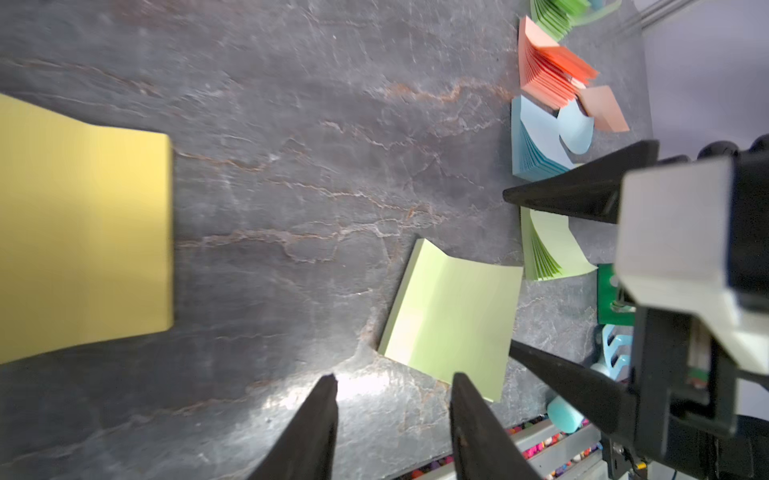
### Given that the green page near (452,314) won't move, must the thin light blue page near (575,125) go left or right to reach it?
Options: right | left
left

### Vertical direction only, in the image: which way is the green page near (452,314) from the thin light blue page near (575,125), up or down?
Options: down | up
down

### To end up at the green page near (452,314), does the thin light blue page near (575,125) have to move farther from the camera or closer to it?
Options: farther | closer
closer

